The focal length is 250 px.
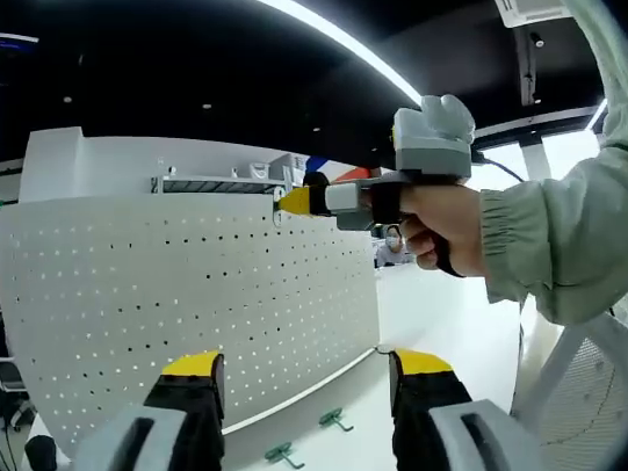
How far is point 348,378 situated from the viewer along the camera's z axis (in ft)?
1.44

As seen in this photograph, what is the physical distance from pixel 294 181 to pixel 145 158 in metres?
1.87

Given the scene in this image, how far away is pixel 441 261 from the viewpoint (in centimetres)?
18.8

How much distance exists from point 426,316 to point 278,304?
564mm

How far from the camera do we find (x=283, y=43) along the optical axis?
1757 millimetres

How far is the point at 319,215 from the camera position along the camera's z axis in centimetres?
22.3

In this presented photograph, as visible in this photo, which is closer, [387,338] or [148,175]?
[387,338]

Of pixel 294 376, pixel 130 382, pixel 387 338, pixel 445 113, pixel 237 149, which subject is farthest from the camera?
pixel 237 149

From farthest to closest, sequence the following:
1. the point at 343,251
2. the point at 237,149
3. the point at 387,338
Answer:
the point at 237,149, the point at 387,338, the point at 343,251

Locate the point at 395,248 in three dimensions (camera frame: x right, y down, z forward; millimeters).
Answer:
(819, 132, 2386)

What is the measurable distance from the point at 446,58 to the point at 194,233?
10.623 ft

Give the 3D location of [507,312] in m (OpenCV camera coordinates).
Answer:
(0.588, 0.227, 0.543)

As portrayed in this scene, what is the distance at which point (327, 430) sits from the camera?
0.28 metres

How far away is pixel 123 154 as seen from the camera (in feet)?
6.65

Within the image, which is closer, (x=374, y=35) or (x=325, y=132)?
(x=374, y=35)

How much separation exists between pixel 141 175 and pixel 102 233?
8.679ft

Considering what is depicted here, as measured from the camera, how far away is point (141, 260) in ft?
0.80

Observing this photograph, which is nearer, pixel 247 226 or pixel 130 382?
pixel 130 382

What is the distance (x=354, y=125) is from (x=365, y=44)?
1894 mm

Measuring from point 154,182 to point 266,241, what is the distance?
2560 mm

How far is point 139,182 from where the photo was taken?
2.15m

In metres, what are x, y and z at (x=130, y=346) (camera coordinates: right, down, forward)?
(-0.224, 0.136, 0.216)

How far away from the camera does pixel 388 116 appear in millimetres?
3337
